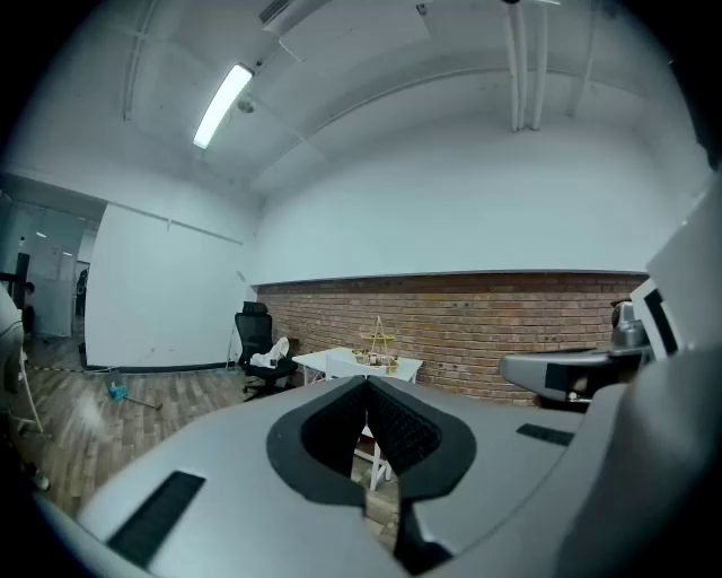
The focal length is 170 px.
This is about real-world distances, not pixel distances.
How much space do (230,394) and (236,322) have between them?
872 mm

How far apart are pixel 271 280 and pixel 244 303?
54.0 cm

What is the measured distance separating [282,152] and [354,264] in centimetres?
198.2

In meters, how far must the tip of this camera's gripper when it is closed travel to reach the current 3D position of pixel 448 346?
1.254

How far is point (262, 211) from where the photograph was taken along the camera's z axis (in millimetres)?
2689

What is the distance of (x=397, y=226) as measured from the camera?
133.5 cm

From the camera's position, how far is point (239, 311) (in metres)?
2.445

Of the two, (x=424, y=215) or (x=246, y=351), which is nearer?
(x=424, y=215)

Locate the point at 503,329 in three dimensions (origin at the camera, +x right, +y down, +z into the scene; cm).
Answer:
(96.4, 24.8, 97.4)

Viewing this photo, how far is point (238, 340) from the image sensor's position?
2.370 metres

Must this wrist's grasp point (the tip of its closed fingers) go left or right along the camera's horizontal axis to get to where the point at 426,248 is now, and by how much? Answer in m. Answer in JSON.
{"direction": "right", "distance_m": 0.457}

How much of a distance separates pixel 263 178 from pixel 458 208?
284.5cm

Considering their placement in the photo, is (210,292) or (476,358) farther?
(210,292)

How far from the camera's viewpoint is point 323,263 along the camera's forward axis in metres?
1.701

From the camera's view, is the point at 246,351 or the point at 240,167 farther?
the point at 240,167

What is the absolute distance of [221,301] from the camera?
2.191 meters

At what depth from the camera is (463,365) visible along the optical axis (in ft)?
3.537

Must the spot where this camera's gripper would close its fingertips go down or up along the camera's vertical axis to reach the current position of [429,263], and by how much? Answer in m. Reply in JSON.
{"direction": "up", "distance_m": 0.267}

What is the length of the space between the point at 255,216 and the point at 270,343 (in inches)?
89.32

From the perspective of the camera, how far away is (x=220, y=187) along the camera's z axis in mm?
1993

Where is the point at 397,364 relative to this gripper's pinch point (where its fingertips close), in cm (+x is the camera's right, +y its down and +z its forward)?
(19.6, 37.7, 87.1)

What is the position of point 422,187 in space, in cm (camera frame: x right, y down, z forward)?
(48.9, -88.2, 125.7)

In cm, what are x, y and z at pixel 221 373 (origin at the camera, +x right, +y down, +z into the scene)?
(-209.6, 118.1, 194.9)

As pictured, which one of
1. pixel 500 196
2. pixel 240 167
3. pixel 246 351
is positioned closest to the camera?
pixel 500 196

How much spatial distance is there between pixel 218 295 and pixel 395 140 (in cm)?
312.4

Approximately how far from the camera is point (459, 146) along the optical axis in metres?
1.110

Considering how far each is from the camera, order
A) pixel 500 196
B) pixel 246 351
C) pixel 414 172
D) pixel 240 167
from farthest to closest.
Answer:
pixel 240 167, pixel 246 351, pixel 414 172, pixel 500 196
